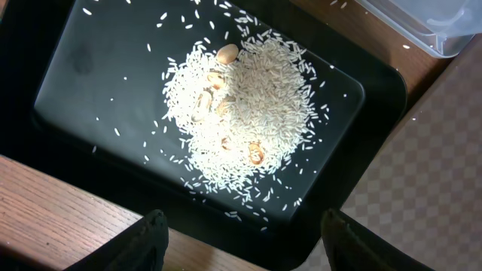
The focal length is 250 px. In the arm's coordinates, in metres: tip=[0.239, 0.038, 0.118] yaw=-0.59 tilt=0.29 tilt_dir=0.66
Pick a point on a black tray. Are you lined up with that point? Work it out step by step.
Black tray: at (276, 248)
Where the gripper would land: (228, 148)
Gap right in the image ≈ 0.044 m
Gap up in the image ≈ -0.094 m
Image right, in the arm's axes = (cos(yaw), sin(yaw)) = (cos(-0.59), sin(-0.59)) = (0.831, -0.556)
Image up, in the arm's axes = (-sin(yaw), cos(yaw)) = (0.556, 0.831)
Move = gap right × image right + gap up × image up = 0.044 × (0.831, -0.556) + (-0.094) × (0.556, 0.831) = (-0.016, -0.103) m
New position = tip + move = (0.239, 0.038) + (-0.016, -0.103) = (0.223, -0.065) m
Distance to move = √((-0.016)² + (-0.103)²) = 0.104 m
Lined up (within 0.02 m)? 0.104 ≥ 0.02, so no
